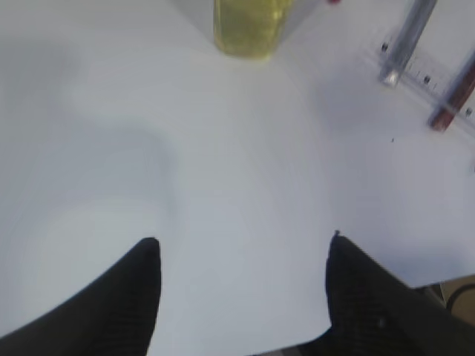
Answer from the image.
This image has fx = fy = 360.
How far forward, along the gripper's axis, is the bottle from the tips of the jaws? 20.8 centimeters along the approach axis.
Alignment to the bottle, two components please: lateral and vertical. Shift 0.5 centimeters to the right and 7.3 centimeters up.
